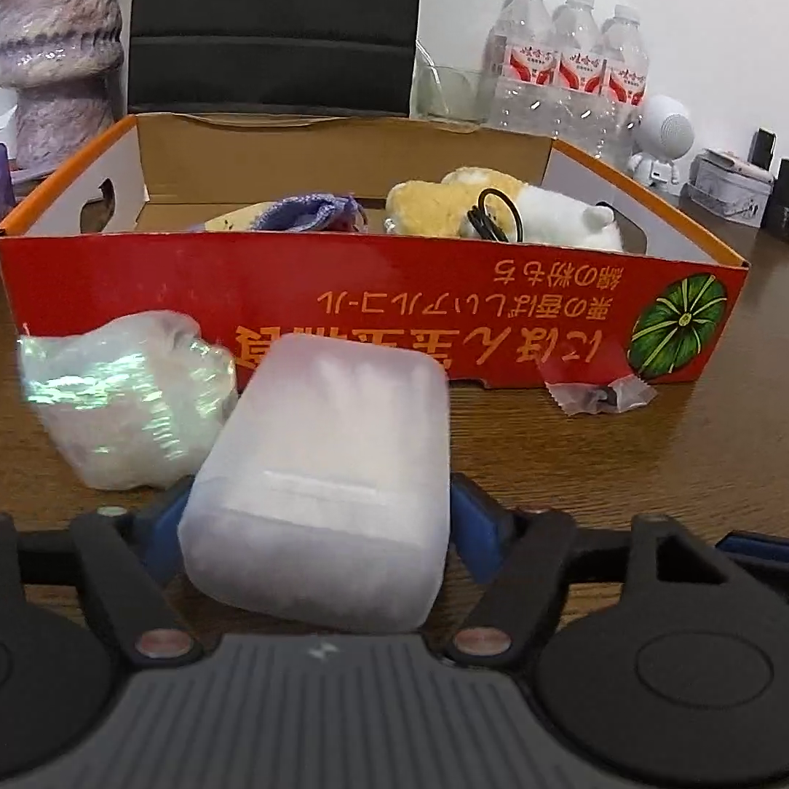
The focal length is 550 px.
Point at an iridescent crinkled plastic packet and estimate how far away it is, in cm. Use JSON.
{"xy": [125, 401], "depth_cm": 14.1}
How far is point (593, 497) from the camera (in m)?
0.18
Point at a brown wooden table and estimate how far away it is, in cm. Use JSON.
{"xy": [693, 445], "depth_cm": 20.2}
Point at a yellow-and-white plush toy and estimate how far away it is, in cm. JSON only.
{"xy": [511, 212], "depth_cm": 27.0}
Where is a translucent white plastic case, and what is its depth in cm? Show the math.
Pixel: (329, 481)
Opposite edges: (204, 460), (451, 506)
Apparent size = sqrt((451 - 204)**2 + (506 - 460)**2) = 251 px
Real size ~ 6.0 cm
Distance from the camera = focal length * real size / apparent size = 550 * 6.0 / 251 = 13.1 cm
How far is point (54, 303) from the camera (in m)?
0.18
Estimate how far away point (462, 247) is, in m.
0.18
